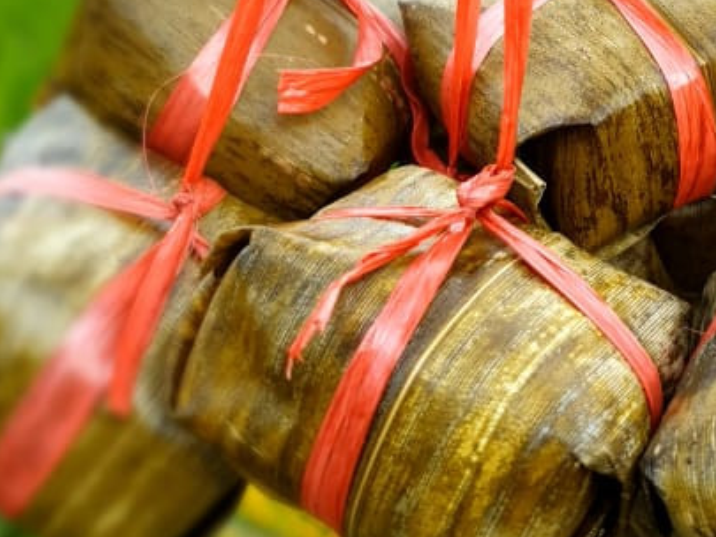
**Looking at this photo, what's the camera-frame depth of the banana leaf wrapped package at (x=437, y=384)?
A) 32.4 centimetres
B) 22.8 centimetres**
A

